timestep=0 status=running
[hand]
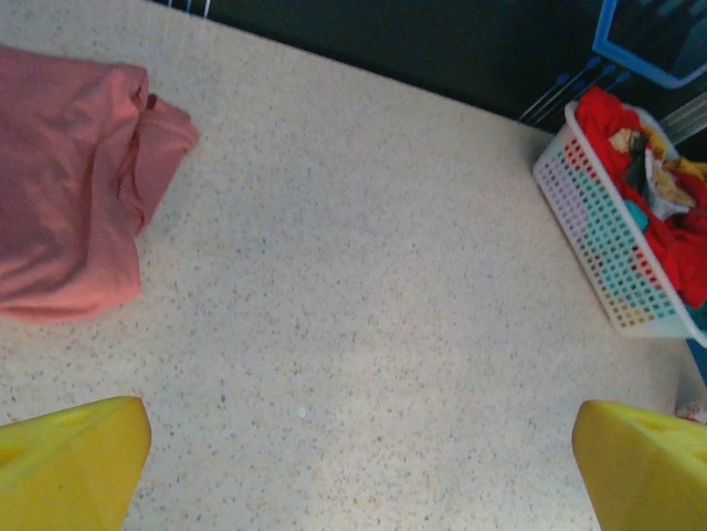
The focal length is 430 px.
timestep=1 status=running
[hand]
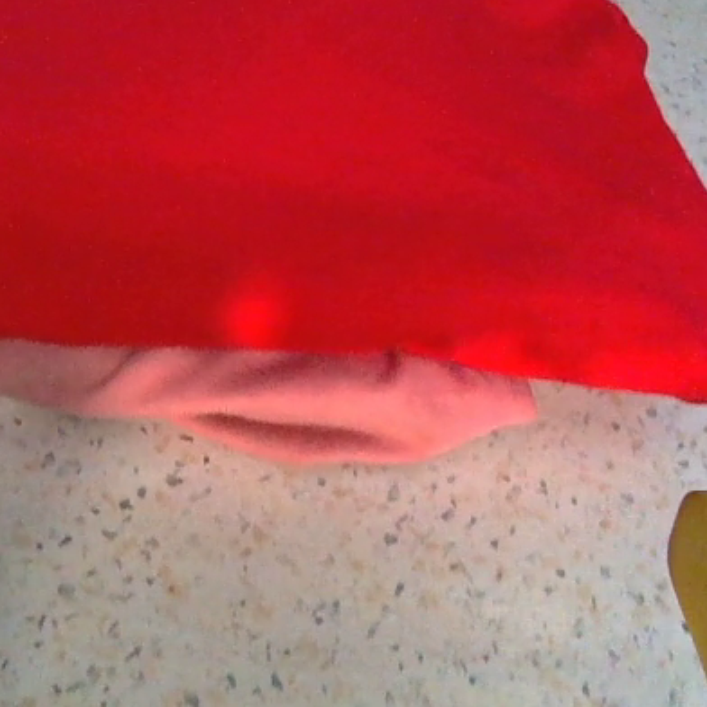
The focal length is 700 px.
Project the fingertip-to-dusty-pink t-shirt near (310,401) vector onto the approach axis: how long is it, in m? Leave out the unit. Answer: 0.061
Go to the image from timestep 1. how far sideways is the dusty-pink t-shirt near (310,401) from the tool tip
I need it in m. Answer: left by 0.002
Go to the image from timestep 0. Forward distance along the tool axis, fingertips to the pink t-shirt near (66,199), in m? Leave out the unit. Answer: 0.210
